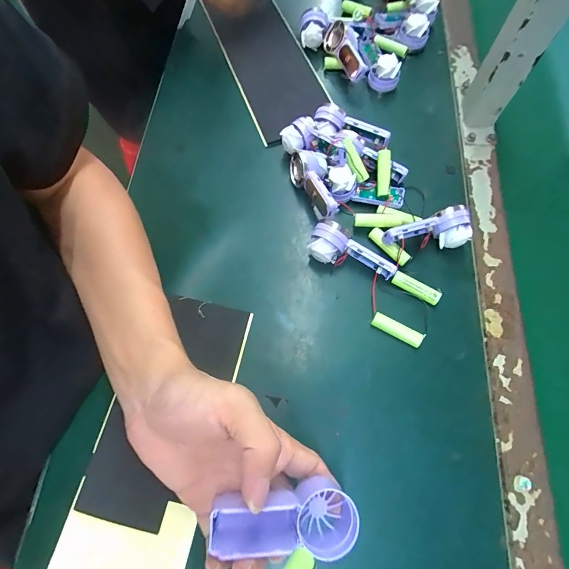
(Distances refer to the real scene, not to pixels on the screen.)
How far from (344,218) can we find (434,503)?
0.283m

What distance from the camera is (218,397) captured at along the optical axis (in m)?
0.198

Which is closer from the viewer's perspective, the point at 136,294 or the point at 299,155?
the point at 136,294

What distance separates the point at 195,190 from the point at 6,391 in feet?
0.908

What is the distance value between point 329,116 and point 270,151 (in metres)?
0.084

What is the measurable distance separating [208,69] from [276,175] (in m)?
0.238

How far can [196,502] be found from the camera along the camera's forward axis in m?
0.235

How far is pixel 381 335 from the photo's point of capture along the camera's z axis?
1.150 ft

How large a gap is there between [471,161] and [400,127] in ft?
0.374

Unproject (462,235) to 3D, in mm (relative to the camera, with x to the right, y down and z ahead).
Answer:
(188, -51, 362)

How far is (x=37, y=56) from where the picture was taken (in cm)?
25.4

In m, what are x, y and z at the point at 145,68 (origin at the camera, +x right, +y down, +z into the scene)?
(-0.237, -0.368, 0.588)

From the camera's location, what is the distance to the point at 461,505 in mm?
293

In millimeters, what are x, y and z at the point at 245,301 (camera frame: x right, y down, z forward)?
(-41, 18, 360)

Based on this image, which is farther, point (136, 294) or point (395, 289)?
point (395, 289)

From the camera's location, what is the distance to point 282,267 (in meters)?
0.379

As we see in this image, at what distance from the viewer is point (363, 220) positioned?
1.255 ft

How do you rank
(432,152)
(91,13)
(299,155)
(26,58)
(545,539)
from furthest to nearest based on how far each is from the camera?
(91,13) → (432,152) → (299,155) → (545,539) → (26,58)

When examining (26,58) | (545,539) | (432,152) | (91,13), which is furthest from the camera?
(91,13)

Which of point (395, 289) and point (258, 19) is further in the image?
point (258, 19)

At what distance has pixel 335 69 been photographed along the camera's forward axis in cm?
49.8

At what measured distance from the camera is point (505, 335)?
347 mm

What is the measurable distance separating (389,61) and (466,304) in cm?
33.6
